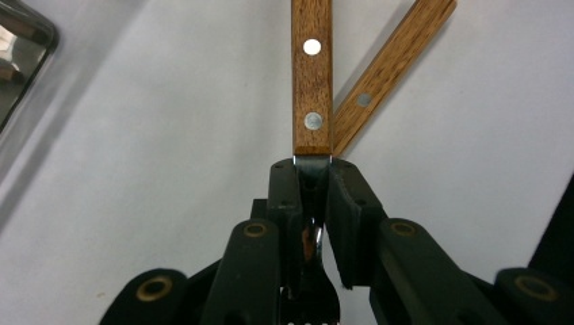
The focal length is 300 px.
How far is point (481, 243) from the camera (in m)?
0.129
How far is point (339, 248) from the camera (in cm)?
8.3
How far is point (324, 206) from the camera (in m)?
0.097
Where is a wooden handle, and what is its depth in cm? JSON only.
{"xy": [363, 104], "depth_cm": 12.6}
